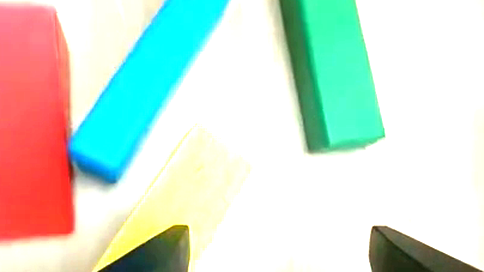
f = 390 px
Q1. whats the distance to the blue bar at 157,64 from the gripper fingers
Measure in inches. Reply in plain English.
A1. About 2.3 inches from the blue bar at 157,64.

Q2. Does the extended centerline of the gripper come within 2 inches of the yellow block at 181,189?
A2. Yes.

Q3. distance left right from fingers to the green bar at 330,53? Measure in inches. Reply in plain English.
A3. Estimate: 0.8 inches to the right.

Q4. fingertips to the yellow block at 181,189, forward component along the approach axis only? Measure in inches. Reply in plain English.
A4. Close to 0.3 inches.

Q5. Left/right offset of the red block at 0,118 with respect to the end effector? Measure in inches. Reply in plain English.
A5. For the red block at 0,118: 2.9 inches to the left.

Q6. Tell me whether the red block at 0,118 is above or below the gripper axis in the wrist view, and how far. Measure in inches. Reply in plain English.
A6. That's 1.3 inches up, gripper frame.

